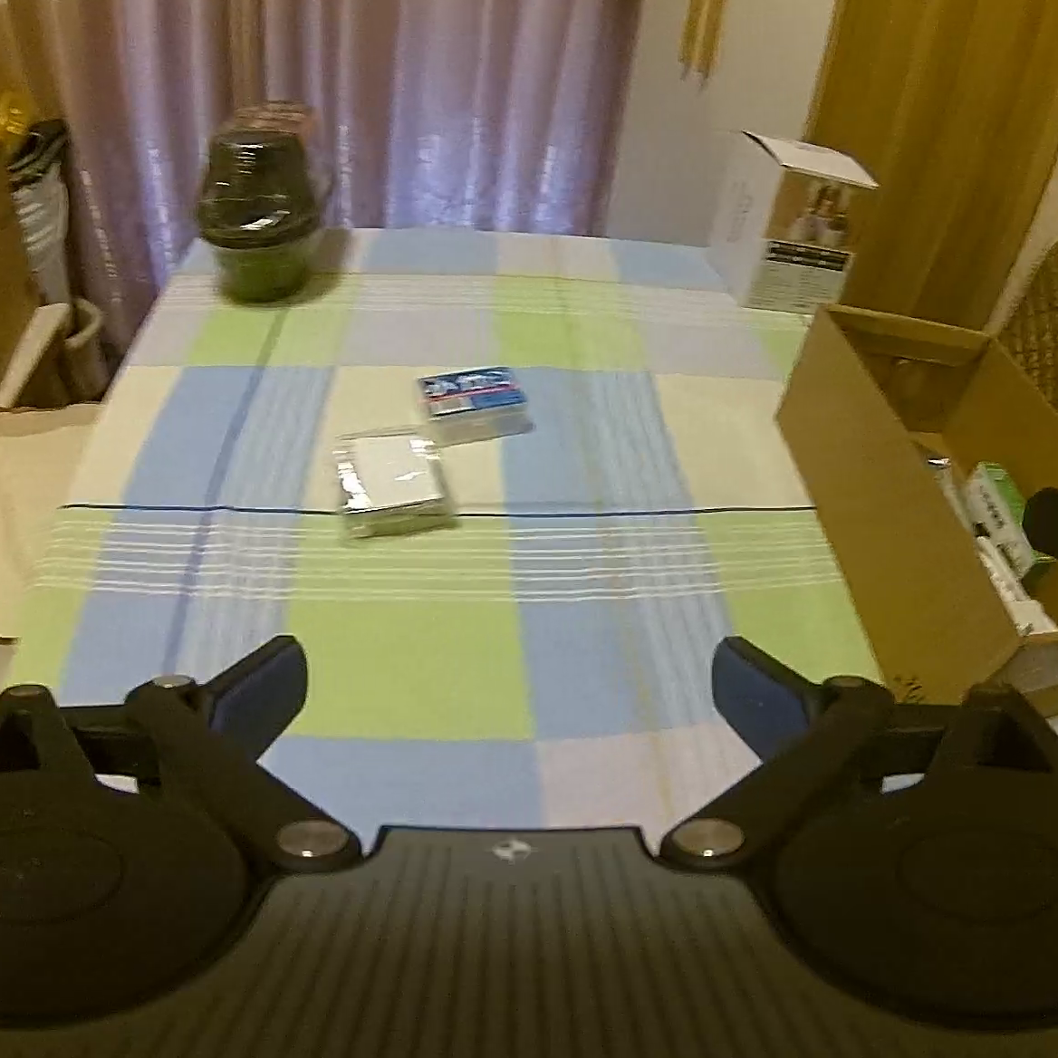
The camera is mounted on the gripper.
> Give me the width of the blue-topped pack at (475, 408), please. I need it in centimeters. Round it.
8
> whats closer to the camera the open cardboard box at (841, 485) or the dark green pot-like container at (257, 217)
open cardboard box
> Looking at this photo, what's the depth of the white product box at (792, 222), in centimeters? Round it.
65
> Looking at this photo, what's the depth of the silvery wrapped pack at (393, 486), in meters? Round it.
0.45
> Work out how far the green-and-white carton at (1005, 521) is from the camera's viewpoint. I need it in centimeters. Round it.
46
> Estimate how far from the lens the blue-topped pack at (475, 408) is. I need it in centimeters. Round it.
51
